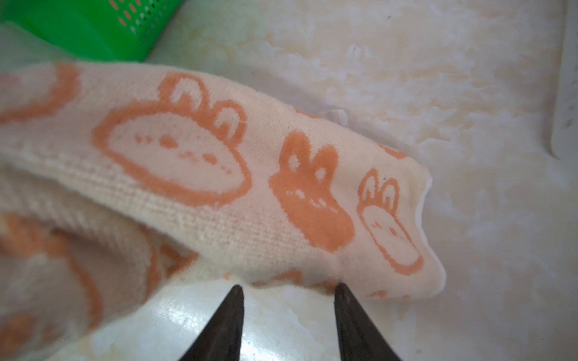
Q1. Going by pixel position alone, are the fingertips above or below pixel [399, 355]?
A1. Above.

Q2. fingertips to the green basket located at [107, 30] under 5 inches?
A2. No.

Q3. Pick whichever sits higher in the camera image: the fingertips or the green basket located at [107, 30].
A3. The green basket located at [107, 30].

